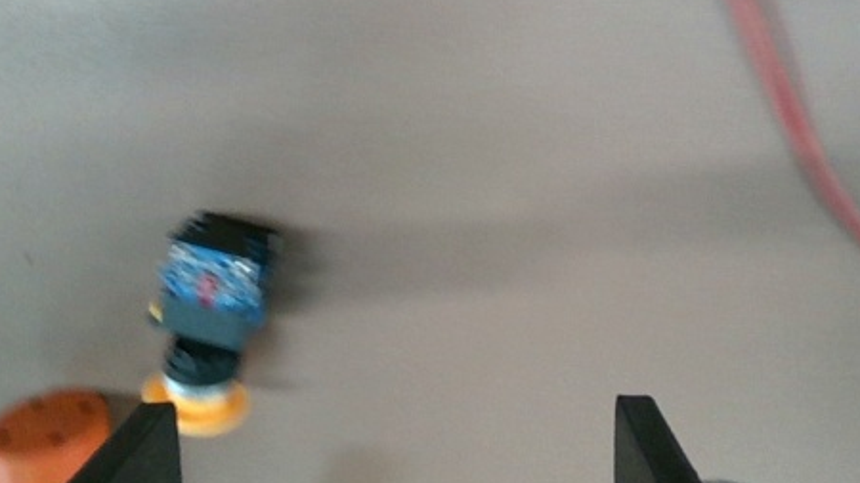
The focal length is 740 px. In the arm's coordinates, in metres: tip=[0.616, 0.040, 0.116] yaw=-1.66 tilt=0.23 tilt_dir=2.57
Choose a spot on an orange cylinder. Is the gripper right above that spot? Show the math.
Orange cylinder: pixel (41, 441)
Where the gripper would land: (454, 207)
Gap right in the picture ≈ -0.164 m
Gap up in the picture ≈ -0.092 m
Picture right, in the arm's axes = (cos(yaw), sin(yaw)) = (cos(-1.66), sin(-1.66)) = (-0.089, -0.996)
Picture up, in the arm's axes = (-sin(yaw), cos(yaw)) = (0.996, -0.089)
Move = gap right · picture right + gap up · picture up = -0.164 · (-0.089, -0.996) + (-0.092) · (0.996, -0.089) = (-0.077, 0.172) m
Target = tip + move = (0.616, 0.040) + (-0.077, 0.172) = (0.539, 0.212) m
Length of the move = √((-0.077)² + 0.172²) = 0.188 m
Lined up (within 0.02 m)? 0.188 ≥ 0.02, so no
